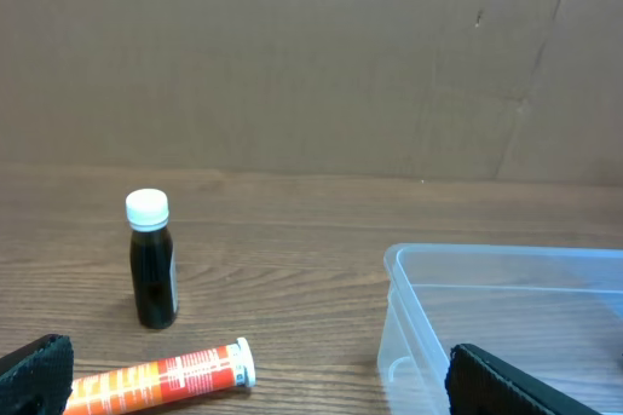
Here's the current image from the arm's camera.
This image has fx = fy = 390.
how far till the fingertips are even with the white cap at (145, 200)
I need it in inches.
That'd be 7.5 in.
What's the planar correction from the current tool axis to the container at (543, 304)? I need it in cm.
Shift 21.5 cm right and 11.4 cm down.
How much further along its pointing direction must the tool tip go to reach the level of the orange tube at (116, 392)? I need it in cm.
10.2 cm.
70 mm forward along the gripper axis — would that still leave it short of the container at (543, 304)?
Yep.
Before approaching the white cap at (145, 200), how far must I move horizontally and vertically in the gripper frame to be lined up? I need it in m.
Shift 0.082 m left and 0.040 m down.
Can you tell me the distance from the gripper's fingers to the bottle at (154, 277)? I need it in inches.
Around 8.6 in, I'd say.
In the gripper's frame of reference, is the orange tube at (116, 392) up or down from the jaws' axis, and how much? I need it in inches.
Go 5.3 in down.
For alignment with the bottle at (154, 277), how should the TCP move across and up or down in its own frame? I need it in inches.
It's 3.2 in left and 3.9 in down.
